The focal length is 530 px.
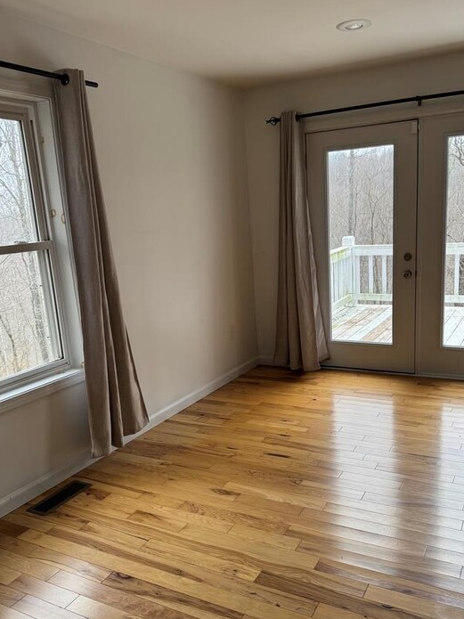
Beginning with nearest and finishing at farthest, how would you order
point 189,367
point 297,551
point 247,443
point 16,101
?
point 297,551 < point 16,101 < point 247,443 < point 189,367

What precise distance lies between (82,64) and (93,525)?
256 centimetres

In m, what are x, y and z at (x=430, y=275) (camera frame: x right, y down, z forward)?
(1.63, -0.28, 4.33)

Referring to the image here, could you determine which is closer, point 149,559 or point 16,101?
point 149,559

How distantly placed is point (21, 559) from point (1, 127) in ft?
7.04

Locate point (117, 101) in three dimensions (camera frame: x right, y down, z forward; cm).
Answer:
(-72, -131, 343)

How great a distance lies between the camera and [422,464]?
295 cm

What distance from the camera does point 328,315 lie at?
15.9 ft

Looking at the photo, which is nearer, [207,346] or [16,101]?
[16,101]

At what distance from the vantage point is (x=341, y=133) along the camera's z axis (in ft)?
14.7

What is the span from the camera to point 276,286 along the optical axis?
500 centimetres

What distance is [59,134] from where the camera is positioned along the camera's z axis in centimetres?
298

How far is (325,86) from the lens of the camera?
4.45m

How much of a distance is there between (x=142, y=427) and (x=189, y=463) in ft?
1.30

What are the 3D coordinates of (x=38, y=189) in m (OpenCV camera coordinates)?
(-1.08, -0.67, 3.06)

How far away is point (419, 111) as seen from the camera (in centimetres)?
415

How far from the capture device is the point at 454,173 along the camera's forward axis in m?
4.12

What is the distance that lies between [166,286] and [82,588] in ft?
7.24

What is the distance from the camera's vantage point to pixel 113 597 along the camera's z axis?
2.09m

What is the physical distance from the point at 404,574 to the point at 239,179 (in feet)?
11.7

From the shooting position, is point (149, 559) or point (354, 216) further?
point (354, 216)

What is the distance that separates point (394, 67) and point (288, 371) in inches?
105

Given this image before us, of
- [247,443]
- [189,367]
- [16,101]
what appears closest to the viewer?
[16,101]
